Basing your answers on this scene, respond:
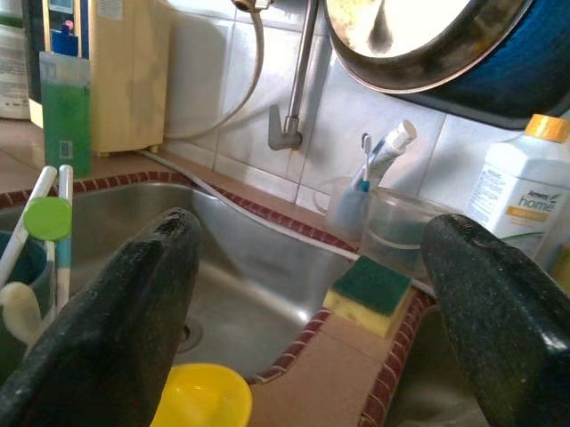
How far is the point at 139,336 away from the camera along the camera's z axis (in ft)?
0.198

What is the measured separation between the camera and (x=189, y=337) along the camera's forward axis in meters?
0.513

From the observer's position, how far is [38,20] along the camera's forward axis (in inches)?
24.01

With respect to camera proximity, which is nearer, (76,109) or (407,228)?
(407,228)

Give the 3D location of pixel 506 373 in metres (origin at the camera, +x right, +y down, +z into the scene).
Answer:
(0.040, 0.030, 0.065)

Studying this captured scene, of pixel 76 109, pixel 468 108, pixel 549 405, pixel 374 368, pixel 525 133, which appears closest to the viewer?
pixel 549 405

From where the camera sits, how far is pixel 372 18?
0.449 m

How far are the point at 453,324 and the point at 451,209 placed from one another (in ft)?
1.503

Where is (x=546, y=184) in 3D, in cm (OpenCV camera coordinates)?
(27.7, -2.5, 37.9)

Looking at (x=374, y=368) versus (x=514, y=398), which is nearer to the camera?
(x=514, y=398)

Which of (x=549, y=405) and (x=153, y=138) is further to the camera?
(x=153, y=138)

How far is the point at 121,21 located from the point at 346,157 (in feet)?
1.375

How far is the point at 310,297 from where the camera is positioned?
549 mm

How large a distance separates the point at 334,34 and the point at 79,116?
0.383m

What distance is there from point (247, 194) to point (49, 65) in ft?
1.124

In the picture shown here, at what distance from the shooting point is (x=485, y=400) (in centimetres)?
7.2

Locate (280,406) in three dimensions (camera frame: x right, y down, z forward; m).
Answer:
(-0.004, 0.142, 0.254)

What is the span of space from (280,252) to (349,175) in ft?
0.548

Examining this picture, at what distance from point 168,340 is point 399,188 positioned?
512 millimetres

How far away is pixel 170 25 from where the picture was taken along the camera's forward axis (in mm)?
681

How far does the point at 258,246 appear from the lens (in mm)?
590

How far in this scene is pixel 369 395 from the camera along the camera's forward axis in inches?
11.05

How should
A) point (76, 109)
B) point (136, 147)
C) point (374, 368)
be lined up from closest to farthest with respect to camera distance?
point (374, 368) → point (76, 109) → point (136, 147)
